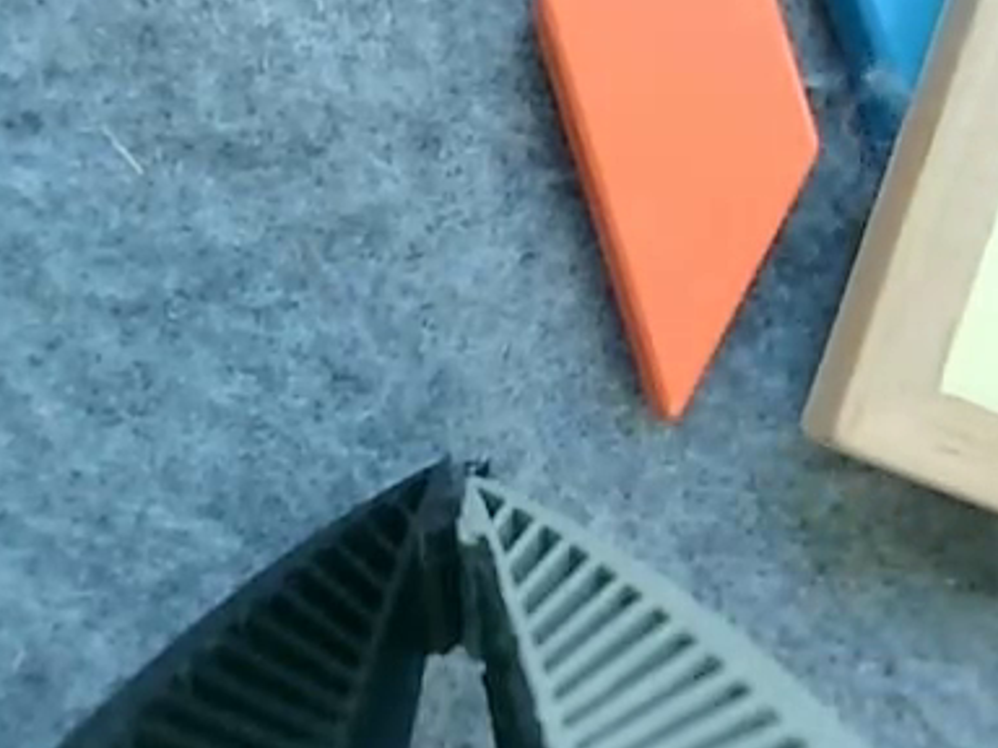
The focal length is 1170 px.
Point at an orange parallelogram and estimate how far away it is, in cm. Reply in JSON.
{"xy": [664, 35], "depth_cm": 12.6}
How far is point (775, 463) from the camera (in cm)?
13.5
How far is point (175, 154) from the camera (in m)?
0.13
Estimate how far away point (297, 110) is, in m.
0.13
